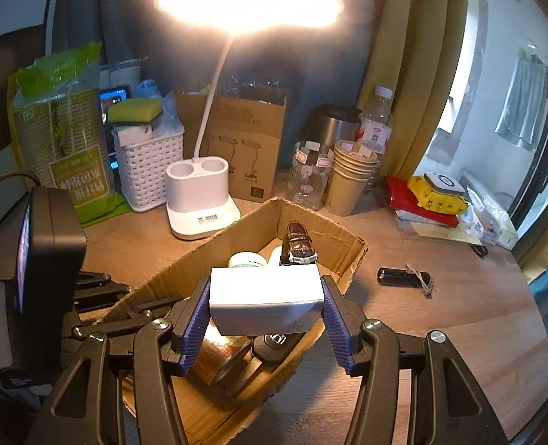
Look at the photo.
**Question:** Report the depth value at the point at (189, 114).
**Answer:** 29.2 centimeters.

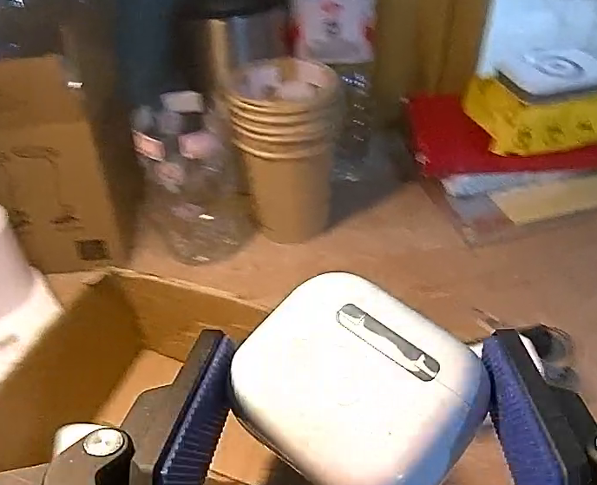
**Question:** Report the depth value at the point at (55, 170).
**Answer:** 31.7 centimeters.

